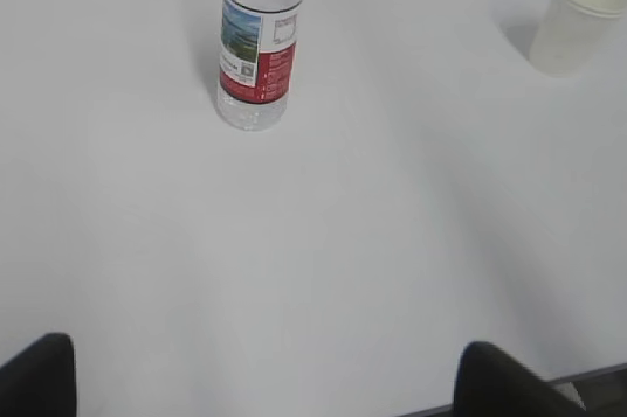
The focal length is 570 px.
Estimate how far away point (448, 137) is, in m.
0.523
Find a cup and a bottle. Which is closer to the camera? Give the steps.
Cup: pixel (578, 23), depth ≈ 56.1 cm
Bottle: pixel (259, 51), depth ≈ 45.2 cm
Depths: 45.2 < 56.1
Closer to the camera: bottle
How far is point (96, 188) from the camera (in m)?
0.449
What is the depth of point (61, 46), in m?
0.554
